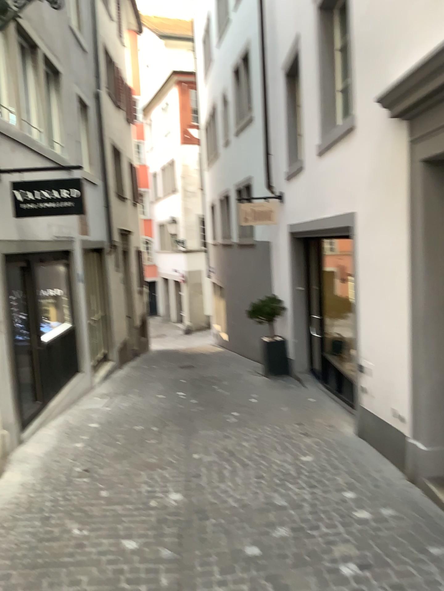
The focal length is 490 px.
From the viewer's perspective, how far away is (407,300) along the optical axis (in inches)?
146

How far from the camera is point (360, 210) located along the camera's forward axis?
4457mm

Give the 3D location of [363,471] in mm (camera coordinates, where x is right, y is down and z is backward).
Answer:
(1148, 1454, -4055)

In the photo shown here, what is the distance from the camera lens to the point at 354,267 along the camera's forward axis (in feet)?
15.8

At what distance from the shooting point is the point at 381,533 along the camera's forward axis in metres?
3.06

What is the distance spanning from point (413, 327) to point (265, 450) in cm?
195

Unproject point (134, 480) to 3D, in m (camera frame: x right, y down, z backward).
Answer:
(-0.75, 1.57, -4.17)

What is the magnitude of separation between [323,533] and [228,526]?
2.04 feet

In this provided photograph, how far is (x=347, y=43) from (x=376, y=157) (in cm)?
129

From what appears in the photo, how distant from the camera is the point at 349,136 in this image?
4629mm

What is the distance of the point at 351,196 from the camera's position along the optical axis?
15.3 feet

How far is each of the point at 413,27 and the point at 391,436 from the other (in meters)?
3.16

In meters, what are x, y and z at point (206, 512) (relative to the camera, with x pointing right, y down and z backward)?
(-0.12, 1.56, -3.52)

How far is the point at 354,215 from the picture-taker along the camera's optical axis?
4.63 meters

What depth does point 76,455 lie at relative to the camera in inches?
191

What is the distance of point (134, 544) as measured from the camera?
3100mm

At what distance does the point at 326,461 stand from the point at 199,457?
119 centimetres

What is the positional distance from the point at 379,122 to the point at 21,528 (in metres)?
4.06
